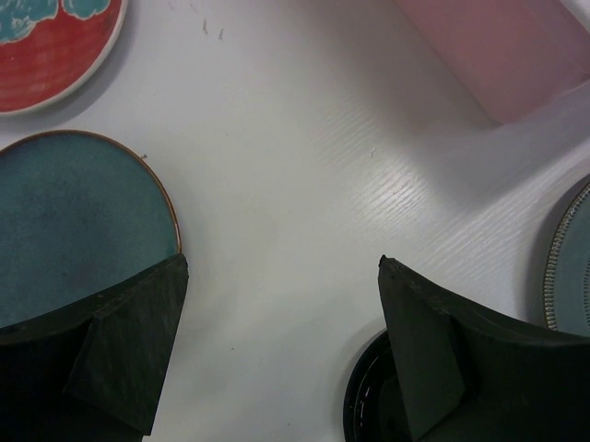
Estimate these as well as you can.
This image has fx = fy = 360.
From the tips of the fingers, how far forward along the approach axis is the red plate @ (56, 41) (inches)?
around 9.7 inches
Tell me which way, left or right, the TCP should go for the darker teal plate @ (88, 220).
left
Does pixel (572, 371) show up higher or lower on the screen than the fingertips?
lower
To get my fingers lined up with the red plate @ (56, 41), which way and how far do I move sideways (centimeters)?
left: 20.6 centimeters
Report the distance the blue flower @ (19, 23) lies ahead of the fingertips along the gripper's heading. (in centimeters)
around 26.9 centimeters
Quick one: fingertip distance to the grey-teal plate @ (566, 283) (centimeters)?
around 20.9 centimeters
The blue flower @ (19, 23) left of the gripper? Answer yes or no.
yes
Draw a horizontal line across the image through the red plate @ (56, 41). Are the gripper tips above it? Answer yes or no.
no
